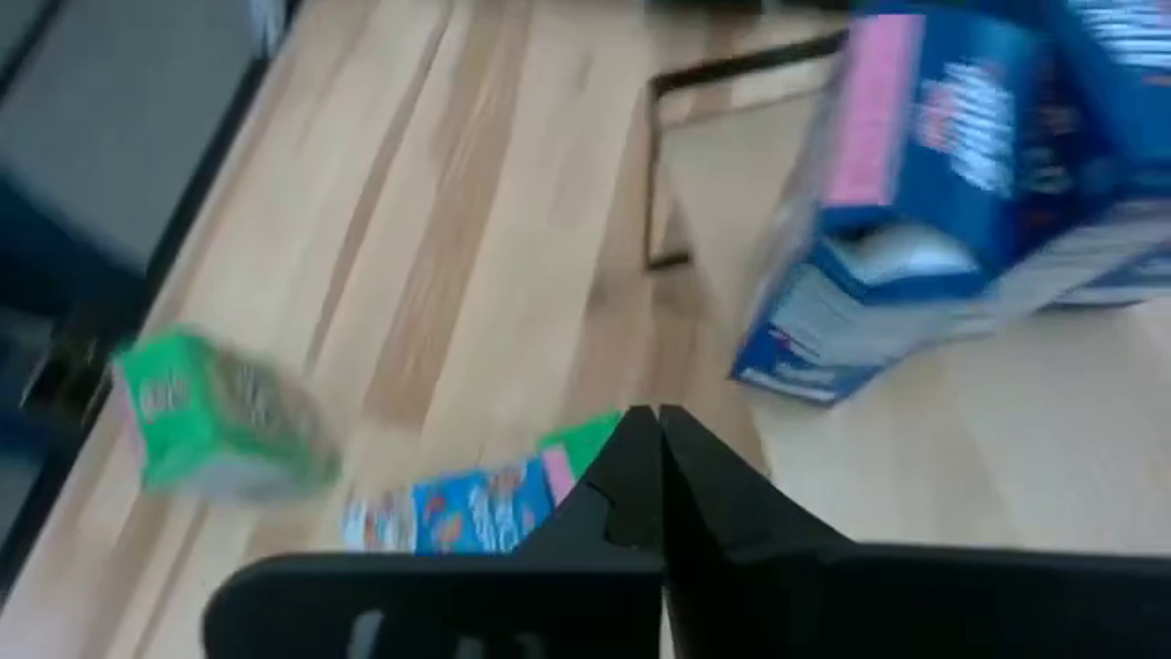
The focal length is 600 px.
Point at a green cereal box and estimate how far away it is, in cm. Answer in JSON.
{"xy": [229, 431], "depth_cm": 28.7}
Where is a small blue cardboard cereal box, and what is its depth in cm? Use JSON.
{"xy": [465, 513], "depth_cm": 33.2}
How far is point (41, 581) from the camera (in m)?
0.377
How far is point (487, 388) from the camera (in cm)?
40.0
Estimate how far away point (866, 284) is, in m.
0.148
